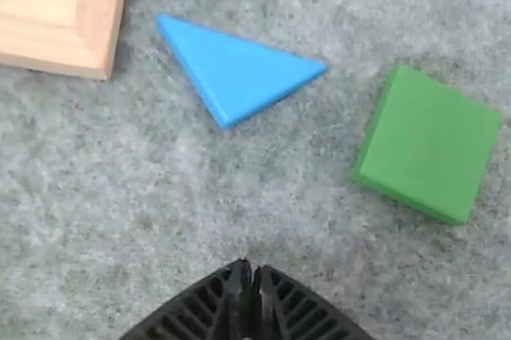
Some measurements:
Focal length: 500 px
Question: gripper aperture needed for the green square?
Answer: ~1.4 inches.

Question: what's the real distance the blue triangle near column 237, row 74 to the green square near column 429, row 142
Answer: ~2.2 inches.

